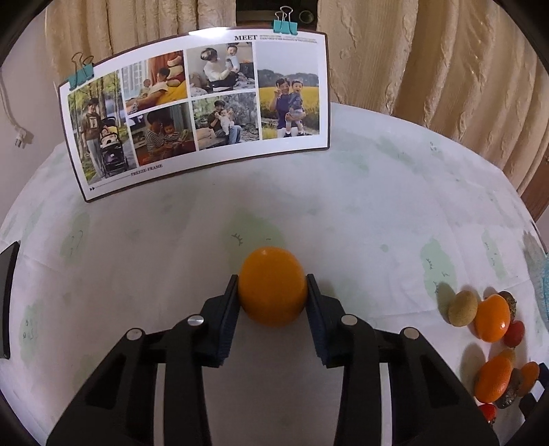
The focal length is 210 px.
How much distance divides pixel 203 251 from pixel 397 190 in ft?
0.647

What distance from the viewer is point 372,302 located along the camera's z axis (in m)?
0.123

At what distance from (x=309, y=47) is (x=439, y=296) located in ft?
0.863

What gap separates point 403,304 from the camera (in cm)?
12.1

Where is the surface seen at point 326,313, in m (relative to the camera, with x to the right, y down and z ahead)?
(0.022, 0.036, 0.080)

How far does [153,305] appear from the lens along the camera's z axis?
0.380 ft

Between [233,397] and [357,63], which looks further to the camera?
[357,63]

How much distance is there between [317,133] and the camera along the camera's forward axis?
22.0 cm

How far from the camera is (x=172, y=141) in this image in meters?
0.178

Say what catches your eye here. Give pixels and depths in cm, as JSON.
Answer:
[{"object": "clipped photo board", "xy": [196, 113], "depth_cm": 17.1}, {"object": "smooth orange fruit", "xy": [272, 290], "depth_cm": 9.6}, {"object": "tablecloth", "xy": [360, 213], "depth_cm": 17.2}]

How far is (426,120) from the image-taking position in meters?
0.408

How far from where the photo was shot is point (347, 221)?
6.55 inches

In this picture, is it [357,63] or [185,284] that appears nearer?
[185,284]

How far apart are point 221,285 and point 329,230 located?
0.295 ft

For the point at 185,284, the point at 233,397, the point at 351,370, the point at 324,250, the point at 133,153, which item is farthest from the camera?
the point at 133,153

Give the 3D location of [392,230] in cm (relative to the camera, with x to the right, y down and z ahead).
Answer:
(10.4, 0.3, 16.2)

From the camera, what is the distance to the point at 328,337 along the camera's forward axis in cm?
6.7

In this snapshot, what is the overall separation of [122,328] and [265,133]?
0.213 metres
